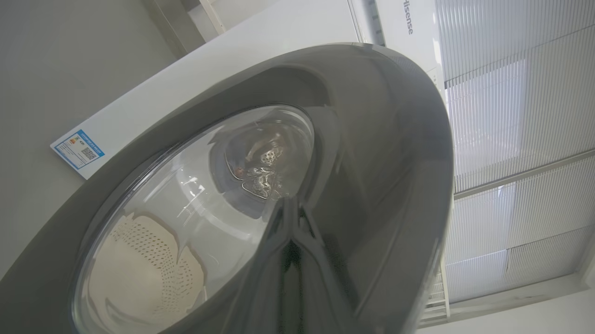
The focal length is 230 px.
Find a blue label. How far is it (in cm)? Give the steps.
Location: (77, 150)
Edge pixels: (66, 137), (90, 163)
Span in the image = √((90 − 66)² + (163 − 137)²) = 35 px
Physical span ≈ 6.6 cm
Distance = focal length × physical span / span in the image = 230 × 6.6 / 35 = 43.4 cm
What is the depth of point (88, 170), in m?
0.48
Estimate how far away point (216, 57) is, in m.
0.35
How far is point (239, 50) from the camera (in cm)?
33.9
